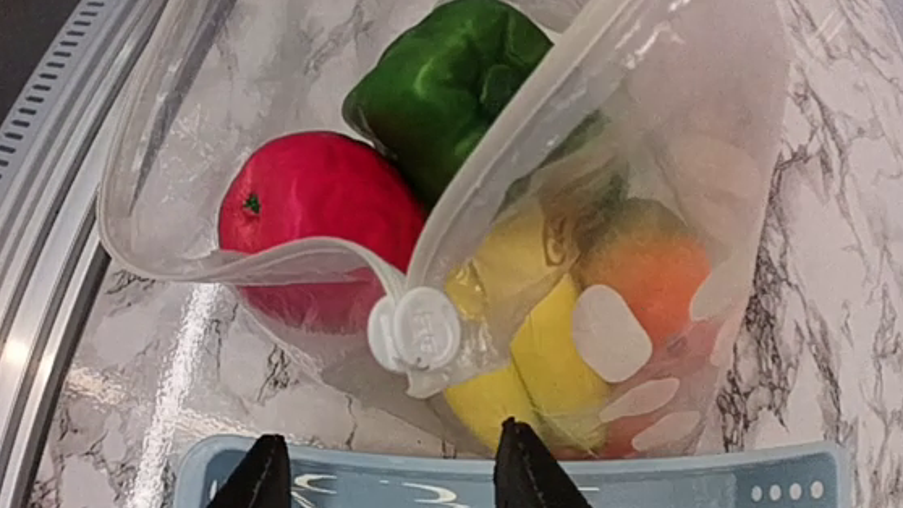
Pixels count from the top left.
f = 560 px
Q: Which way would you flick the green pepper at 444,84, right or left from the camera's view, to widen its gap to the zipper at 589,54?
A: left
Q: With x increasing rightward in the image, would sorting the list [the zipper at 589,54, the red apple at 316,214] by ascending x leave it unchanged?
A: no
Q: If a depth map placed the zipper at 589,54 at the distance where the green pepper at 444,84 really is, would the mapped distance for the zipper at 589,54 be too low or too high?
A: too high
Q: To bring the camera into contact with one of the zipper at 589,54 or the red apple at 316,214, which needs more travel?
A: the red apple
